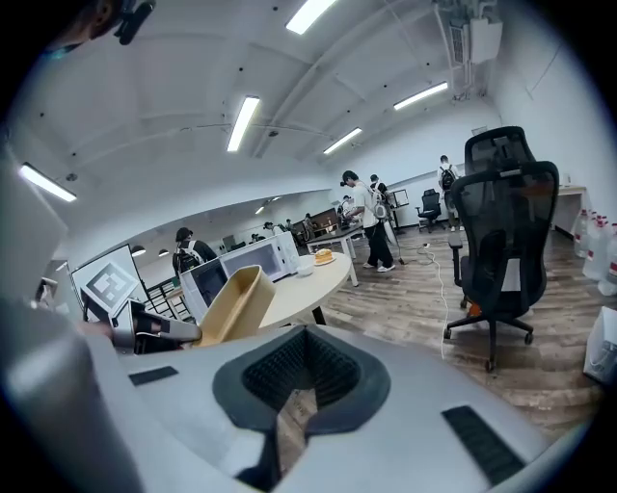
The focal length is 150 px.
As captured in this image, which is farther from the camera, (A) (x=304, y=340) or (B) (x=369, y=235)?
(B) (x=369, y=235)

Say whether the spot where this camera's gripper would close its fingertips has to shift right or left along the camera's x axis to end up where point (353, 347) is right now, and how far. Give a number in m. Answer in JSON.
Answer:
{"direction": "right", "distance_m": 0.032}

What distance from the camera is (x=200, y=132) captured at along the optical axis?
6.184ft

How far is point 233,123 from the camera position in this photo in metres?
1.592

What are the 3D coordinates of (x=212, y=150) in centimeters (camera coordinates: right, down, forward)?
(-215.3, -225.2, 252.5)

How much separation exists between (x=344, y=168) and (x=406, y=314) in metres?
4.891

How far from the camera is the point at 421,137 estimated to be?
2645 millimetres

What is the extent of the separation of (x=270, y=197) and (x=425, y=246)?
3.721 m

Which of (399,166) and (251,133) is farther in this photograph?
(399,166)

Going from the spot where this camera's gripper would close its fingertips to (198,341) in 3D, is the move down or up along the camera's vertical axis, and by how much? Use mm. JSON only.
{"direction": "down", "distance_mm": 95}

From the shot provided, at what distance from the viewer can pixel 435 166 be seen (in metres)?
2.722

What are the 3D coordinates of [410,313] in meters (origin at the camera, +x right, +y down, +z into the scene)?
(0.879, 0.541, 1.060)

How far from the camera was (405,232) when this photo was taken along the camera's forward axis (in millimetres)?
3440

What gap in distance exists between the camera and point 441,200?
9.578 ft

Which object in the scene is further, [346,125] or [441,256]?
[346,125]

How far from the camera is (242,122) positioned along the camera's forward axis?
62.68 inches

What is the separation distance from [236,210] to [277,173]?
1603 mm

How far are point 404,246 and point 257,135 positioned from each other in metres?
3.941

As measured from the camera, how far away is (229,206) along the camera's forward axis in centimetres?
309.1

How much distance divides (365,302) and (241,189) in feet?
11.411

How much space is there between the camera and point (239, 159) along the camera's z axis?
3.078 m

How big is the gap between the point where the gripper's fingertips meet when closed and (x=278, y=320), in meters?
0.368

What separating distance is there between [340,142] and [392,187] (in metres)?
1.986

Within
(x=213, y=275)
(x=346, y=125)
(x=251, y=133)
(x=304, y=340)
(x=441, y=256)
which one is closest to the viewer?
(x=304, y=340)

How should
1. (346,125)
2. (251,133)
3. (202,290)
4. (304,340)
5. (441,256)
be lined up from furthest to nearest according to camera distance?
(346,125) > (251,133) > (441,256) > (202,290) > (304,340)

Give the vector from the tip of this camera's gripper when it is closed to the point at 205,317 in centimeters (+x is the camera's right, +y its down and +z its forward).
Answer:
(-17.5, 6.4, 10.6)

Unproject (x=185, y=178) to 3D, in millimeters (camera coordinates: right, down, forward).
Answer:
(-2583, -1525, 2325)
